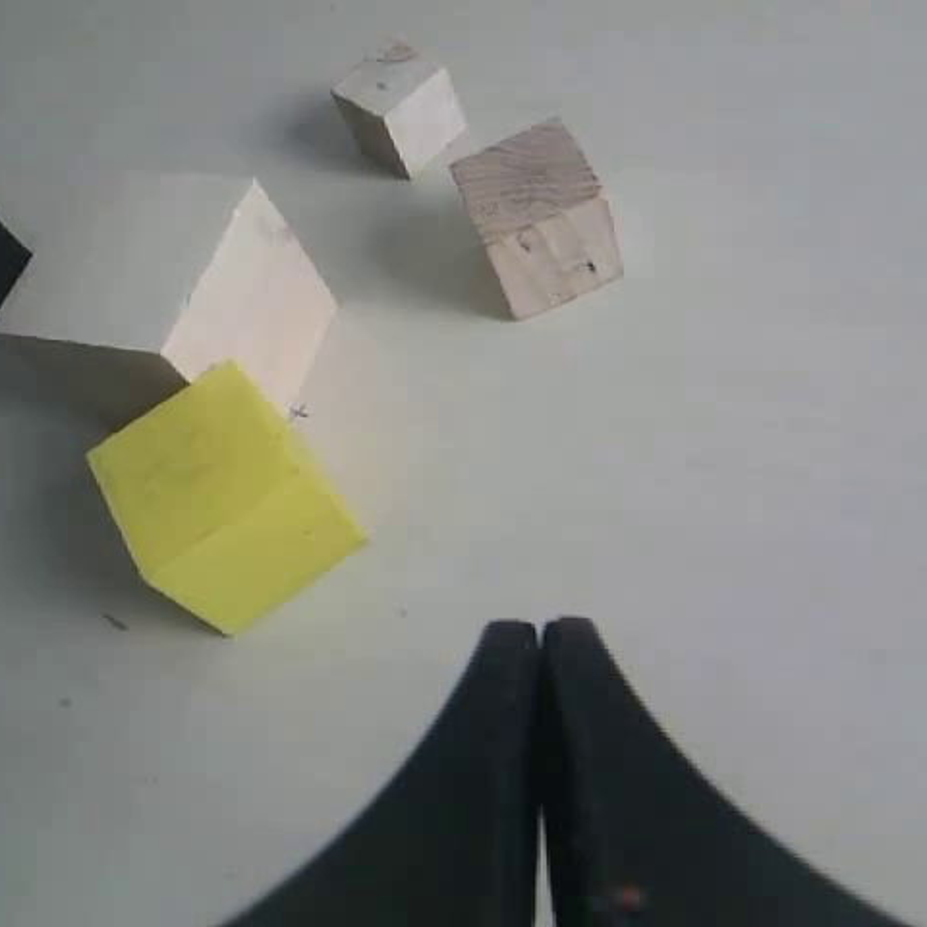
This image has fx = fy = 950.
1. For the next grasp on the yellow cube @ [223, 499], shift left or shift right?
Looks like left.
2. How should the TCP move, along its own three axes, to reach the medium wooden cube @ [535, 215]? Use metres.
Move 0.005 m right, 0.024 m up and 0.257 m forward.
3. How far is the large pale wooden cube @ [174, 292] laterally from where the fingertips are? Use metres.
Roughly 0.120 m left.
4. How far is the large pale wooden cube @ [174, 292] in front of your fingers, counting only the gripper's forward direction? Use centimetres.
22.5 cm along the approach axis.
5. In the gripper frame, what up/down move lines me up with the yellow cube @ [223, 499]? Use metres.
The gripper's vertical error to the yellow cube @ [223, 499], expressed in its own frame, is 0.055 m down.
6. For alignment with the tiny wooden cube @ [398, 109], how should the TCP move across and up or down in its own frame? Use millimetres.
To center the tiny wooden cube @ [398, 109] on the tool axis, the gripper moves 55 mm left and 58 mm up.
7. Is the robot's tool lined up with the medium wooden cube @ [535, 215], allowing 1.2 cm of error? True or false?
False
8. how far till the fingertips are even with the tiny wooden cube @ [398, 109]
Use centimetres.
Looks like 34.7 cm.
